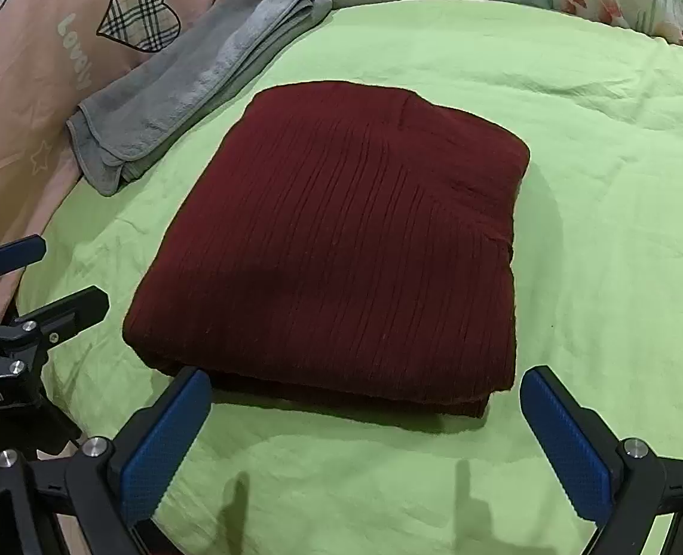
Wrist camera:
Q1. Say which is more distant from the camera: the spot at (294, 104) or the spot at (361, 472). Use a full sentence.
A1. Between the spot at (361, 472) and the spot at (294, 104), the one that lies farther from the camera is the spot at (294, 104).

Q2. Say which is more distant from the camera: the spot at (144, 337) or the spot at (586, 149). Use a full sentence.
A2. Between the spot at (586, 149) and the spot at (144, 337), the one that lies farther from the camera is the spot at (586, 149).

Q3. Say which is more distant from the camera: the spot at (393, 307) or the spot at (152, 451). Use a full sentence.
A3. Between the spot at (152, 451) and the spot at (393, 307), the one that lies farther from the camera is the spot at (393, 307).

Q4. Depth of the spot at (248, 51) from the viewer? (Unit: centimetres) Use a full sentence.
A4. In this image, the depth of the spot at (248, 51) is roughly 47.8 cm.

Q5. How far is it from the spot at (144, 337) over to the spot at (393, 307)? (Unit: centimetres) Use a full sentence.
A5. As the crow flies, the spot at (144, 337) to the spot at (393, 307) is 13.8 cm.

